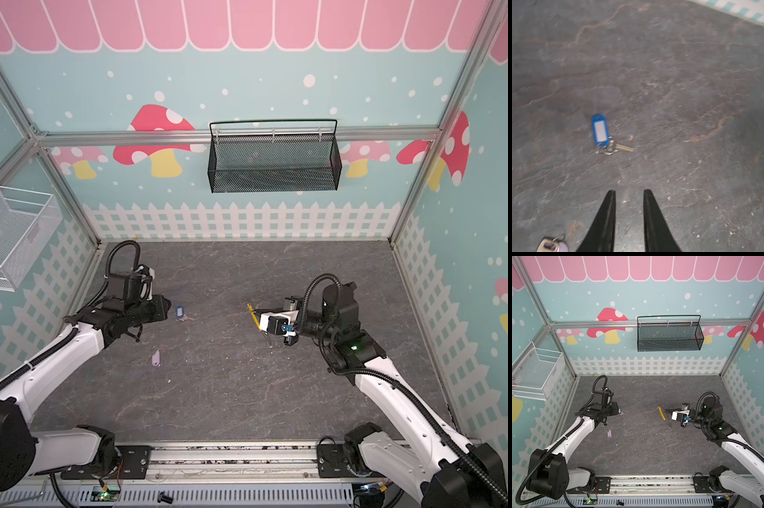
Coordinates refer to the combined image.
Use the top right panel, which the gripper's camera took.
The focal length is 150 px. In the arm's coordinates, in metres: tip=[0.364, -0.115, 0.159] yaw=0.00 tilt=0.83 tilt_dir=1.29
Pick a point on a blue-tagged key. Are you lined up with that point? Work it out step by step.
Blue-tagged key: at (600, 133)
Spot straight below the gripper: (599, 182)
Error right in the picture ≈ -0.003 m
Error up in the picture ≈ 0.068 m
Picture right, in the arm's axes = (cos(yaw), sin(yaw)) = (cos(0.00), sin(0.00)) = (1.000, 0.000)
Picture up, in the arm's axes = (-sin(yaw), cos(yaw)) = (0.000, 1.000)
Move = error right × picture right + error up × picture up = -0.003 × (1.000, 0.000) + 0.068 × (0.000, 1.000) = (-0.003, 0.068) m
Goal = tip + move = (0.364, -0.115) + (-0.003, 0.068) = (0.361, -0.047) m
Distance to move = √((-0.003)² + 0.068²) = 0.068 m
Lined up (within 0.02 m)? 0.068 ≥ 0.02, so no
